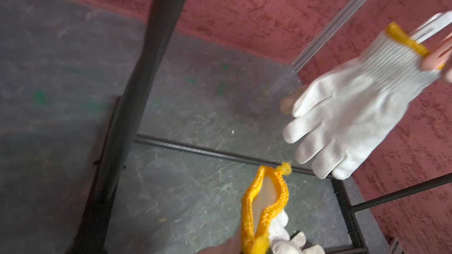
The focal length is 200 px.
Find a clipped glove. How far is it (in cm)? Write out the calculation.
Location: (351, 105)
Edges: (325, 73), (390, 130)
Size in the image = √((390 - 325)² + (130 - 73)²) = 86 px
Real size ≈ 10.2 cm
Distance from the camera = focal length · real size / size in the image = 200 · 10.2 / 86 = 23.7 cm
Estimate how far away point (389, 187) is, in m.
0.684
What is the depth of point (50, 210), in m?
0.223
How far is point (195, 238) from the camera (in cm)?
30.1
